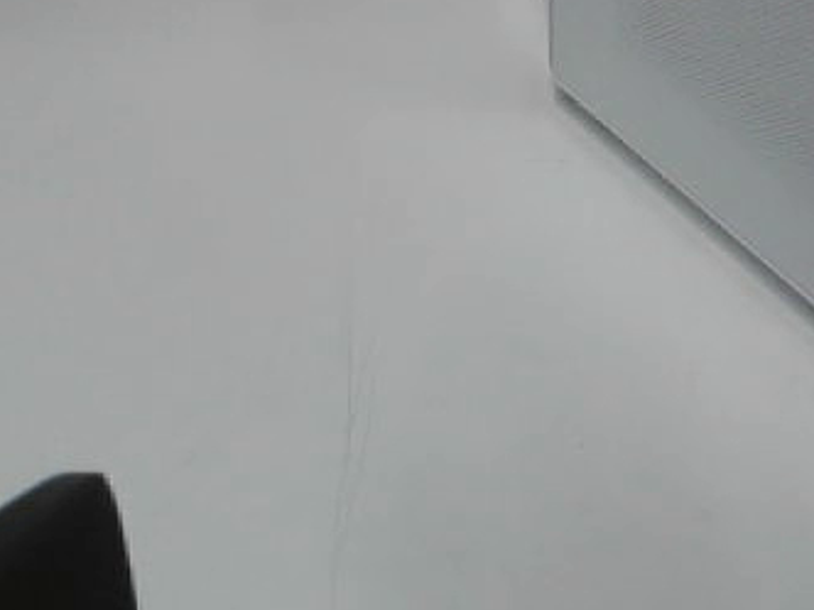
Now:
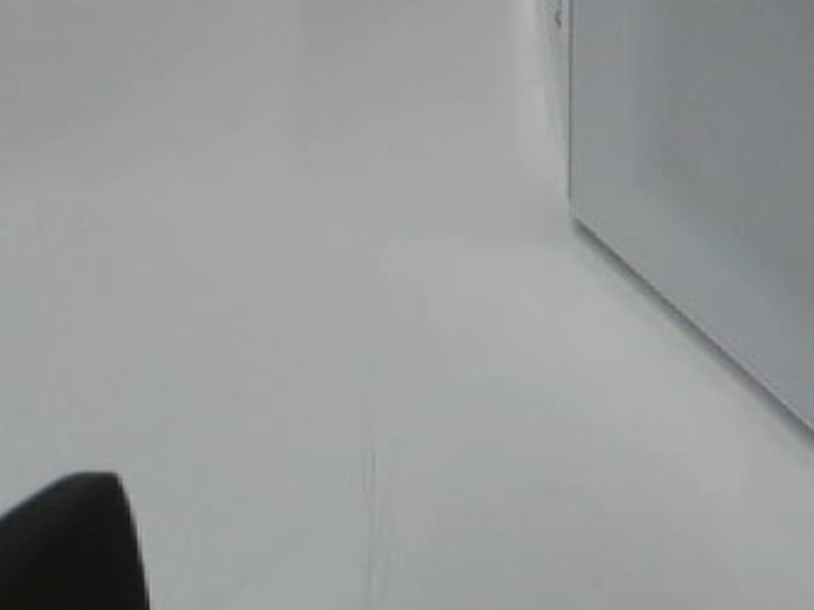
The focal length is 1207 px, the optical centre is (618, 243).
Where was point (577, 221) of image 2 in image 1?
[559, 90]
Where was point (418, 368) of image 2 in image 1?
[399, 239]
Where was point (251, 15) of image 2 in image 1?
out of view
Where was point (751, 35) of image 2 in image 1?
out of view
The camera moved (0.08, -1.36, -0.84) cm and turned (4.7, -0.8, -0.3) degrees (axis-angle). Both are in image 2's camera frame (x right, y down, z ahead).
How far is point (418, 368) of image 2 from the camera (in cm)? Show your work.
Match in image 1: (399, 239)
Lens distortion: small
With the camera's turn undone = (399, 239) rotated by (-4.7, 0.8, 0.3) degrees = (415, 337)
Disparity in y = 337 - 368 = -31 px
Pixels from centre = 337 - 243 = 94 px
Depth = (focal length * move down - pixels from centre * move ahead) / disparity = (1207 * (-1.36) - 94 * (-0.84)) / (-31) = (-1641.52 - (-78.96)) / (-31) = -1562.56 / (-31) = 50.4 cm
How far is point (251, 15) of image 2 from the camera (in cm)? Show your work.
Match in image 1: out of view, so can't triangulate
Estimated depth ~ 69.0 cm
